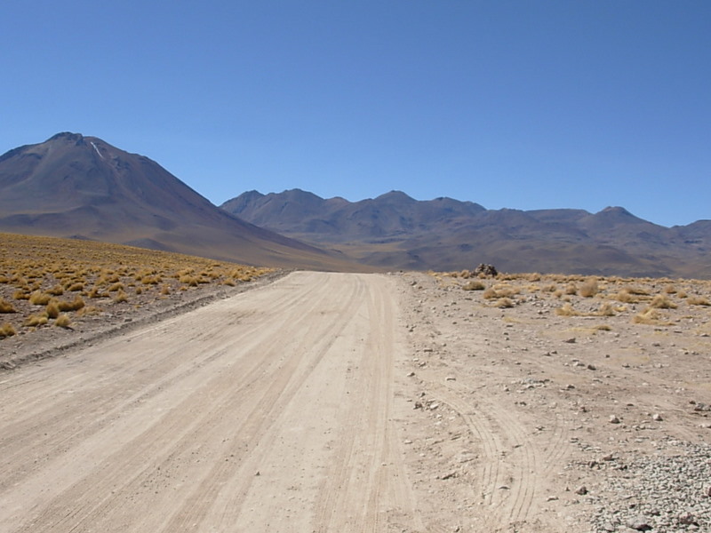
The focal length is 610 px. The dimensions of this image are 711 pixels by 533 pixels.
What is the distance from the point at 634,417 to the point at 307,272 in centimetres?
3799

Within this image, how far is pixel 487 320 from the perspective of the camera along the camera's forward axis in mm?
17062

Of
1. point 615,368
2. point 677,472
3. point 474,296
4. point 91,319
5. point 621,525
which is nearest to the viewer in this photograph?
point 621,525

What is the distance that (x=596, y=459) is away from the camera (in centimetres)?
599

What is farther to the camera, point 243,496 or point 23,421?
point 23,421

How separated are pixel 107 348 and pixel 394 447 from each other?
26.7 feet

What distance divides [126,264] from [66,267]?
847cm

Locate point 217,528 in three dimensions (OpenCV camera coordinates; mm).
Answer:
(-1138, 2155, 5043)

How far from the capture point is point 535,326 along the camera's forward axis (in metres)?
15.8

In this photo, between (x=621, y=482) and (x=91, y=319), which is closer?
(x=621, y=482)

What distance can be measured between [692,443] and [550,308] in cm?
1354

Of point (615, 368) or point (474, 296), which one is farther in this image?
point (474, 296)

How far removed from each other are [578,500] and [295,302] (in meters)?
17.1

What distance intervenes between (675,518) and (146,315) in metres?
15.7

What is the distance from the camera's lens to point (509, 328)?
15508 millimetres

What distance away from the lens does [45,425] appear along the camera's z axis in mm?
7539

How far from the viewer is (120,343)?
1339cm

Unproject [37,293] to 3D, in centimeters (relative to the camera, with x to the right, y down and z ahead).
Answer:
(-1065, 91, 2053)

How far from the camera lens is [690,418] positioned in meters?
7.37

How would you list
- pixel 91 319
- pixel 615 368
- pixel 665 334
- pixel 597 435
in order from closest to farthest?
pixel 597 435 < pixel 615 368 < pixel 665 334 < pixel 91 319

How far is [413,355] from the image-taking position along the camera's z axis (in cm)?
1202

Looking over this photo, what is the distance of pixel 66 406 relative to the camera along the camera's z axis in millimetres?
8422

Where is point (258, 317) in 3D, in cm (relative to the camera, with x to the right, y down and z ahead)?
(-279, 147, 1758)
